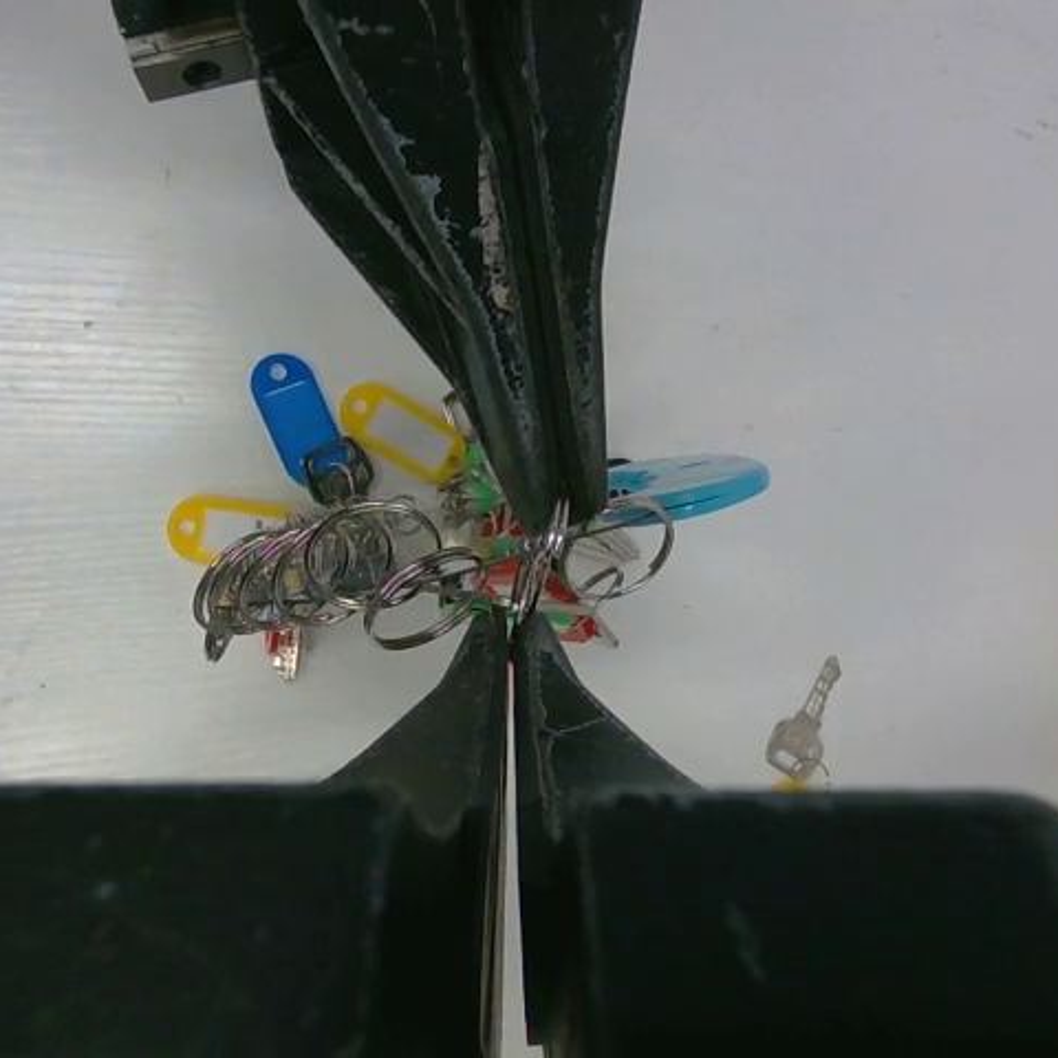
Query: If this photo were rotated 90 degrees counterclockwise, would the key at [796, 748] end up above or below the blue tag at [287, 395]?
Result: above
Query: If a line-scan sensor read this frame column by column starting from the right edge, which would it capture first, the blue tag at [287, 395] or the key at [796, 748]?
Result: the key
